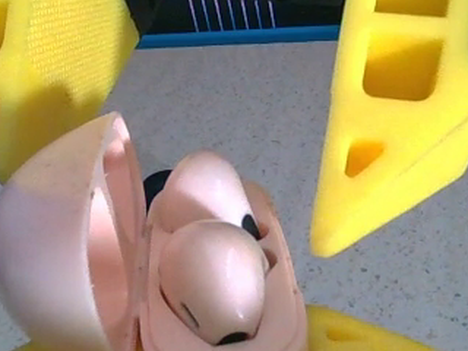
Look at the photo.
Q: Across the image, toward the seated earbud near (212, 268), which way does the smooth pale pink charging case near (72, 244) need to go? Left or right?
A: right
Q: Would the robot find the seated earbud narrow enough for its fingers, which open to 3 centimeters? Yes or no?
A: Yes
